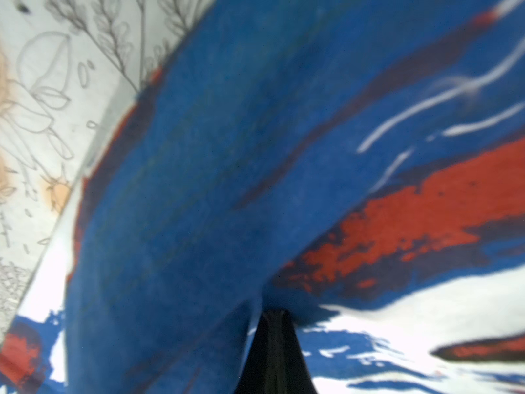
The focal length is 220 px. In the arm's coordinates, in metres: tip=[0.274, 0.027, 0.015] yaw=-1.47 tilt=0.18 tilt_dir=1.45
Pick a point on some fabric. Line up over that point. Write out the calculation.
Fabric: pixel (435, 245)
Where the gripper would land: (275, 322)
Error right in the image: about 0.048 m
Error up in the image: about 0.047 m
Image right, in the arm's axes = (cos(yaw), sin(yaw)) = (cos(-1.47), sin(-1.47)) = (0.101, -0.995)
Image up, in the arm's axes = (-sin(yaw), cos(yaw)) = (0.995, 0.101)
Move = error right * image right + error up * image up = 0.048 * (0.101, -0.995) + 0.047 * (0.995, 0.101) = (0.052, -0.043) m
Goal = tip + move = (0.274, 0.027) + (0.052, -0.043) = (0.326, -0.016) m
Length of the move = sqrt(0.052^2 + (-0.043)^2) = 0.067 m
Already lined up (within 0.02 m)? 0.067 >= 0.02, so no
